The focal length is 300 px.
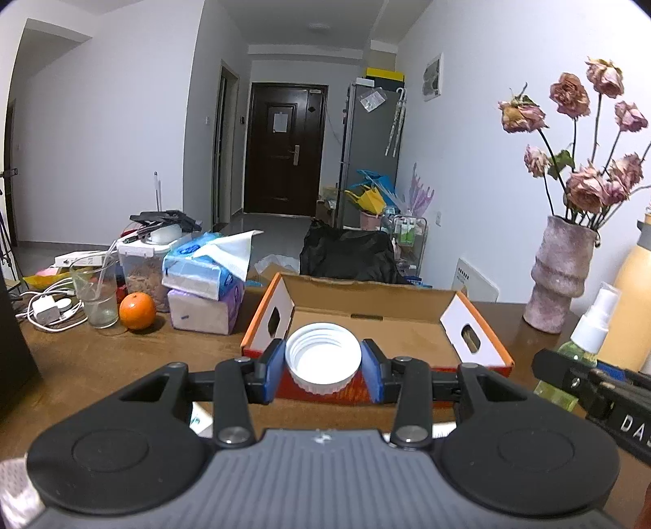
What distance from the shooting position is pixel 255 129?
165.84 inches

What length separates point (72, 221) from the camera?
7.802 feet

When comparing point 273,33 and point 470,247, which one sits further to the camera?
point 273,33

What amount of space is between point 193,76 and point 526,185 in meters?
2.65

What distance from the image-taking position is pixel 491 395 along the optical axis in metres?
0.08

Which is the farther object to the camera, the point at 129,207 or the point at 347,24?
the point at 347,24

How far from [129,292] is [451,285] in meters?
1.54

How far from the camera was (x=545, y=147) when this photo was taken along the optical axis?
80.6cm

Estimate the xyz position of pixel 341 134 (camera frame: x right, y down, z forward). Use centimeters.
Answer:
(25.9, -206.6, 429.0)

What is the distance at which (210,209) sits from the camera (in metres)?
3.31

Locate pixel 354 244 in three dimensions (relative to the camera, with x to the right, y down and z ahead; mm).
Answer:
(158, -140, 1571)

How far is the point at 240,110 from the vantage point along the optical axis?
12.253ft

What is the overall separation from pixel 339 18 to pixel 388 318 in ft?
11.71

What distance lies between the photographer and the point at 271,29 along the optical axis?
2.96 metres

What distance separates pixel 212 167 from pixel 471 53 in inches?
112.77

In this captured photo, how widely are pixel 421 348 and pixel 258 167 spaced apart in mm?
4482

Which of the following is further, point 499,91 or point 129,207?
point 129,207

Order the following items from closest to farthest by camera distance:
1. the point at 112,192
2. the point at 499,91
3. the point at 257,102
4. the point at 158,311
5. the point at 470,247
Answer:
the point at 158,311, the point at 499,91, the point at 470,247, the point at 112,192, the point at 257,102

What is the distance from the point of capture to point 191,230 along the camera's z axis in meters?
0.50

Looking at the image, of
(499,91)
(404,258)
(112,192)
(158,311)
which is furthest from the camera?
(112,192)

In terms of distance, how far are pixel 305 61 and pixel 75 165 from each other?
3.46 metres

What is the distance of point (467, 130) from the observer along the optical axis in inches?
55.37

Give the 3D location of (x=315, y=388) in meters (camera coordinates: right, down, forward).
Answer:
(-0.004, 0.054, 0.133)
